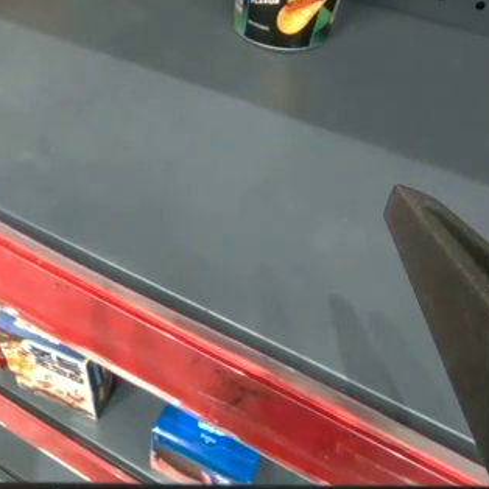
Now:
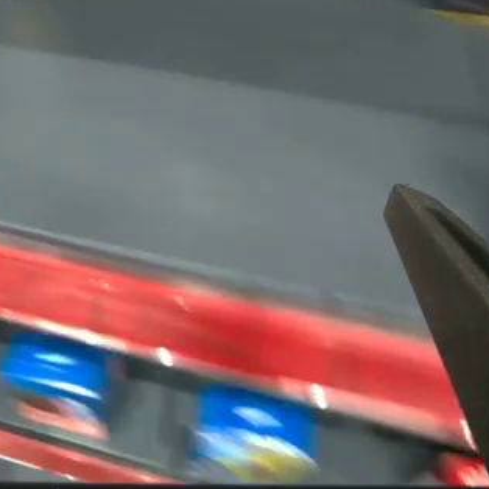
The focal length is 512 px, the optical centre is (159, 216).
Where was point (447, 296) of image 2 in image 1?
on the gripper
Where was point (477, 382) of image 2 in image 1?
on the gripper
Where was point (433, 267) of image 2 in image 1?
on the gripper
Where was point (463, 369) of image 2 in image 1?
on the gripper
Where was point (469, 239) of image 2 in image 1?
on the gripper
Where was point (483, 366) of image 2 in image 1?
on the gripper
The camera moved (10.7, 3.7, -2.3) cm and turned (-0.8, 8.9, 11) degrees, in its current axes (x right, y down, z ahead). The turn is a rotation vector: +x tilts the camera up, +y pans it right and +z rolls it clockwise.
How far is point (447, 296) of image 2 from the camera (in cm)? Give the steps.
Same point in image 1: it moves with the camera, so can't triangulate
Depth ≈ 9.8 cm
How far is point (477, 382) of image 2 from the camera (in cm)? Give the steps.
Same point in image 1: it moves with the camera, so can't triangulate
Depth ≈ 8.9 cm
